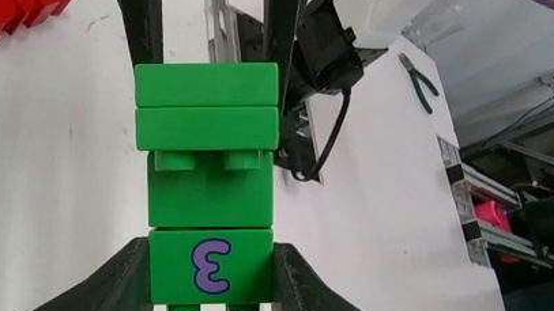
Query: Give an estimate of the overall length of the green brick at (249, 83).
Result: 32 millimeters.
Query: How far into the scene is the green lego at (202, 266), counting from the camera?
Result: 135 millimeters.
